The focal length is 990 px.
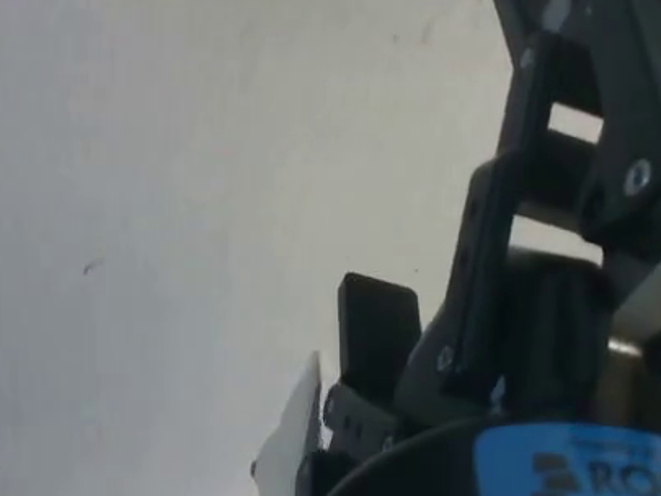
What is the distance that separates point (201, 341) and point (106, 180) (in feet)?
0.40

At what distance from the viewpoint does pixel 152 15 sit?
21.56 inches

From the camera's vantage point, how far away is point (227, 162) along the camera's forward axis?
0.59 meters

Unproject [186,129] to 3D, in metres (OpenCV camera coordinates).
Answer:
(-0.083, -0.068, 0.577)

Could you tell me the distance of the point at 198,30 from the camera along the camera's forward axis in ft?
1.81

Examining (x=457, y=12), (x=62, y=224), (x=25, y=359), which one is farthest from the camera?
(x=25, y=359)

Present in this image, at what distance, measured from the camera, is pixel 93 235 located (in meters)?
0.60

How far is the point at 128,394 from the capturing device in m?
0.65

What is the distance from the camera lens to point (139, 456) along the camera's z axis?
2.211ft

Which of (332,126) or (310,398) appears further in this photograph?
(310,398)

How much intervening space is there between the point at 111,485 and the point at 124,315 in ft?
0.45

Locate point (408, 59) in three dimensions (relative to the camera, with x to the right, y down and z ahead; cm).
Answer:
(4.4, -10.6, 56.5)

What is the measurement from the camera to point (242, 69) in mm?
562

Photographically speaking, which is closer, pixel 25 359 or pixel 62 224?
pixel 62 224

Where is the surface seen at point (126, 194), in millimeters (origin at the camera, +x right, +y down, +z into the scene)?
(-122, -32, 592)

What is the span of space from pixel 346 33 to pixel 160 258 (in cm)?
17.8

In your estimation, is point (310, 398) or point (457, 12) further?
point (310, 398)

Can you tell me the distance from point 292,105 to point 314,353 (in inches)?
6.59

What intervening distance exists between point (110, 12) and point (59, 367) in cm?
23.4

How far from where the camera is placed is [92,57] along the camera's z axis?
0.56m

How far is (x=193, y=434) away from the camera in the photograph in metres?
0.67

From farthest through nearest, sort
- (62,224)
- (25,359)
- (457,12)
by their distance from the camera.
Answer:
1. (25,359)
2. (62,224)
3. (457,12)

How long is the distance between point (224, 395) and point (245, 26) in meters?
0.24
